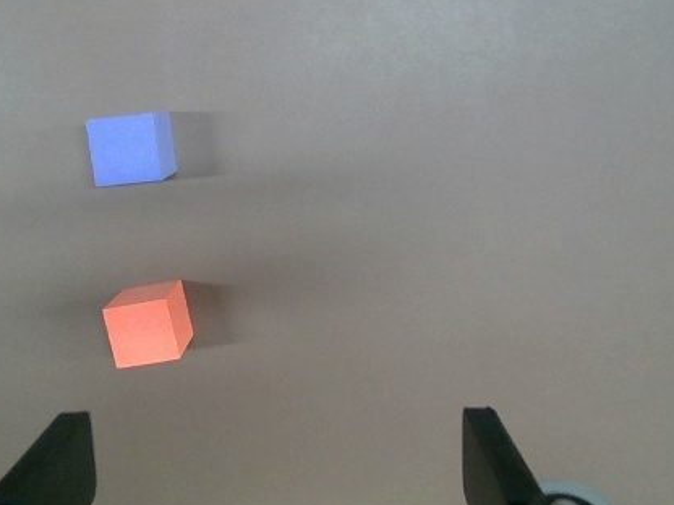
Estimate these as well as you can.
In the unaltered camera image, is the purple block at column 128, row 148 to the right or left of the gripper? left
Drag the orange block at column 148, row 322 horizontally toward the nearest side edge of the frame. Which of its sides is at the front, right or left? left
Measuring sideways from the orange block at column 148, row 322, which edge of the frame, left or right, could a ruler reach only in the longest distance? right
